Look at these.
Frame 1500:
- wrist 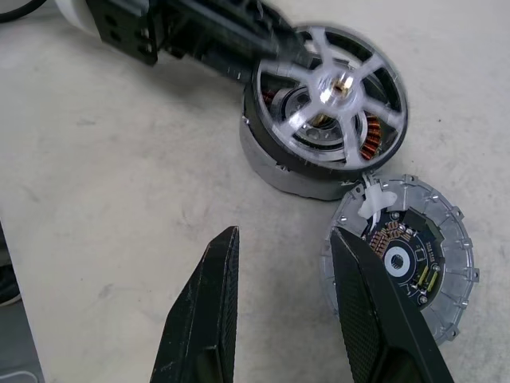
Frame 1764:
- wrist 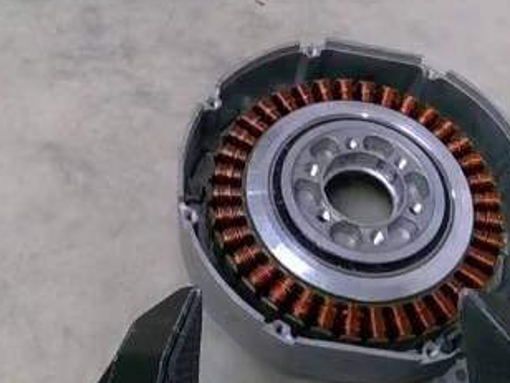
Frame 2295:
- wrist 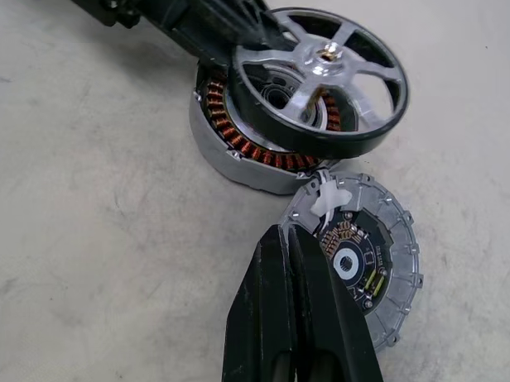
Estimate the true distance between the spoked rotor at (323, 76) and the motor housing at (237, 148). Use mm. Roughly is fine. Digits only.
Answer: 48
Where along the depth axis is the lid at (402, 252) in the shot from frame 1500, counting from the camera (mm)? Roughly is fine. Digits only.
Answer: 153
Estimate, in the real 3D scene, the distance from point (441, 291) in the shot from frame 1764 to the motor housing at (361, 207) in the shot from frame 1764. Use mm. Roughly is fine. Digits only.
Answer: 28
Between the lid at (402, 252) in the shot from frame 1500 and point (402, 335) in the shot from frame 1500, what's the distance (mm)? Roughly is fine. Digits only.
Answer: 103
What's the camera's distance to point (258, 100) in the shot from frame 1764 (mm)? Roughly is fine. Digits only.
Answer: 174
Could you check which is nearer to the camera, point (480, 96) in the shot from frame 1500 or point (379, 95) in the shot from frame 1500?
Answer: point (379, 95) in the shot from frame 1500
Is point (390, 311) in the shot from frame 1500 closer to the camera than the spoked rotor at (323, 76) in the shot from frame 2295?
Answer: Yep.
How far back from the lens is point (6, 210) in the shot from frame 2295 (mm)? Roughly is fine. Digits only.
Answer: 127
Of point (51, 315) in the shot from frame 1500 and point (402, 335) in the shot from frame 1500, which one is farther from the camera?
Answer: point (51, 315) in the shot from frame 1500
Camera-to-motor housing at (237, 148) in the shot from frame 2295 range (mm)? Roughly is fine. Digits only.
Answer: 146
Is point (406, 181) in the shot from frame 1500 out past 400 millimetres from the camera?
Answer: Nope.
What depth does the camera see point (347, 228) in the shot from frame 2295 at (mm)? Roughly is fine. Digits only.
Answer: 150
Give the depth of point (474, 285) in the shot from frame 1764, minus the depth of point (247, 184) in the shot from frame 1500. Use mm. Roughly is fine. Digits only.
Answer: -25
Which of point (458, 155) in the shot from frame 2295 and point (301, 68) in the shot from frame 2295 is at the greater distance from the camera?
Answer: point (458, 155) in the shot from frame 2295
